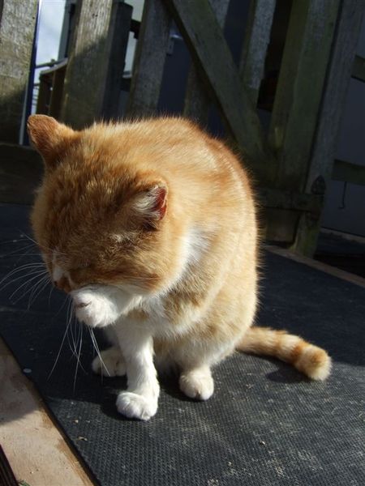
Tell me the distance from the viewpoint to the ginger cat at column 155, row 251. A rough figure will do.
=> approximately 70 centimeters
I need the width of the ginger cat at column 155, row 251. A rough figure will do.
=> approximately 21 centimeters
